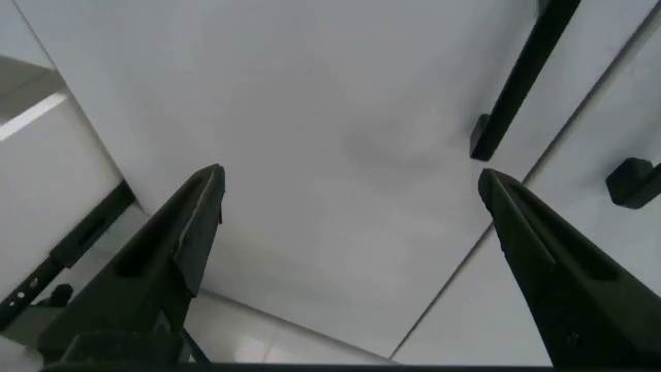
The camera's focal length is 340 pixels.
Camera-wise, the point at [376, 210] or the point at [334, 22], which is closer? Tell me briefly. The point at [334, 22], by the look of it.
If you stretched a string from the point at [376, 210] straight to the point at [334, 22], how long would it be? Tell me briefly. Roughly 0.155m.
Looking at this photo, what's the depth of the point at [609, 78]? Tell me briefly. The point at [609, 78] sits about 0.156m away.
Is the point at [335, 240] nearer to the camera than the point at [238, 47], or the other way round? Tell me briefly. the point at [238, 47]
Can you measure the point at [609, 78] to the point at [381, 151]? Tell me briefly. It's about 0.126m.
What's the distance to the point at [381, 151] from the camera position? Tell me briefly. It's 0.233m away.
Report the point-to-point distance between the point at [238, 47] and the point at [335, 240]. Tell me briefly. 0.204m
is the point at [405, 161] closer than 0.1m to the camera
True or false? False
